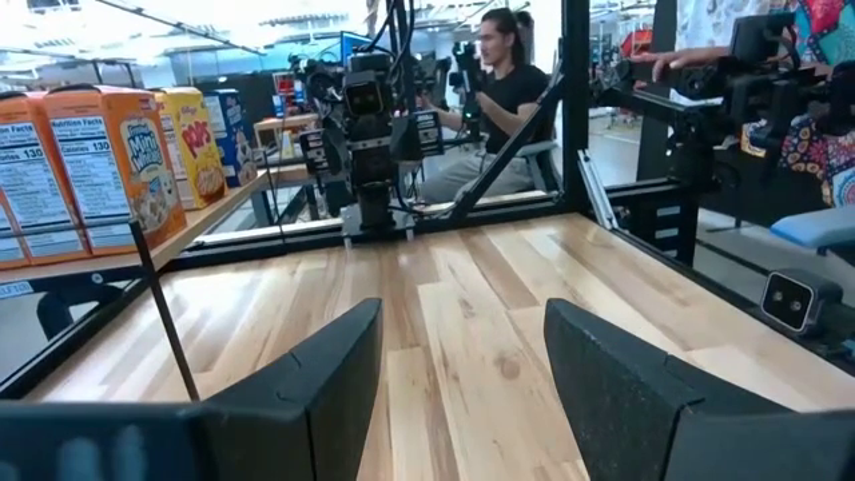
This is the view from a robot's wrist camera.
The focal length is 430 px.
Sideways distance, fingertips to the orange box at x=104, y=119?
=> 244 millimetres to the left.
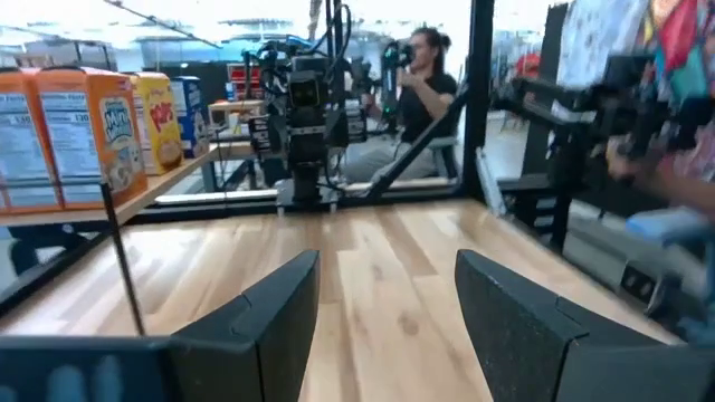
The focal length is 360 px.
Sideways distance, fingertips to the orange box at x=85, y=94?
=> 245 millimetres to the left.
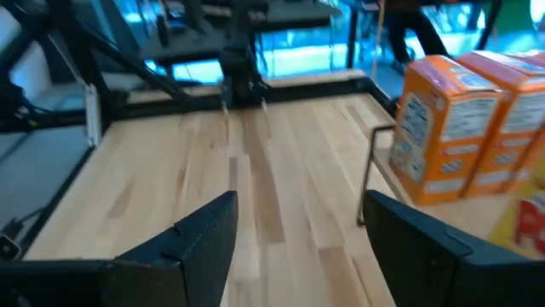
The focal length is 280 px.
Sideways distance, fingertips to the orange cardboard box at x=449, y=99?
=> 117 millimetres to the right.
